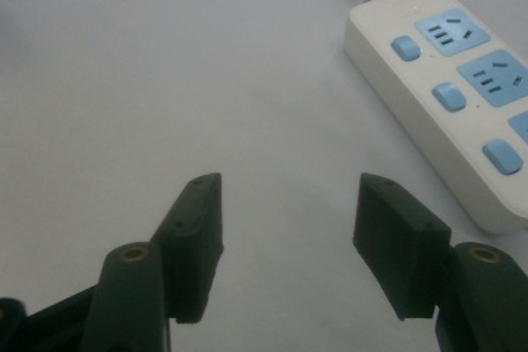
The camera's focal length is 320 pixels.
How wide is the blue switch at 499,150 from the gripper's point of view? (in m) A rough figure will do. 0.02 metres
